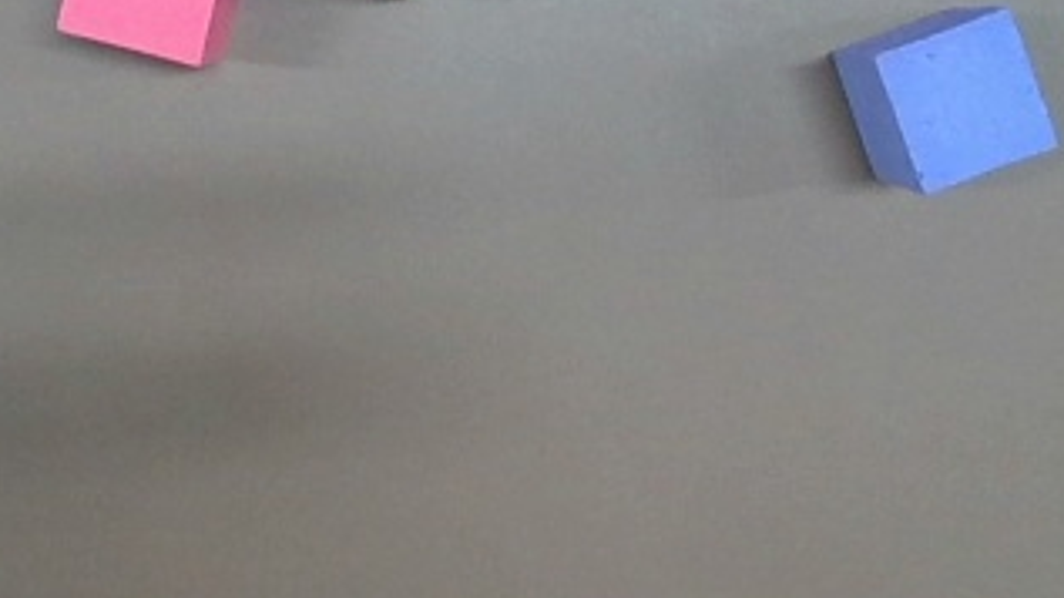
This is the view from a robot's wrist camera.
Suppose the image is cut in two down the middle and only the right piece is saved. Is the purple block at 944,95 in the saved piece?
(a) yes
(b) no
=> (a) yes
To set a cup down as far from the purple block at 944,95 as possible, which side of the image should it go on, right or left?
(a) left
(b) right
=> (a) left
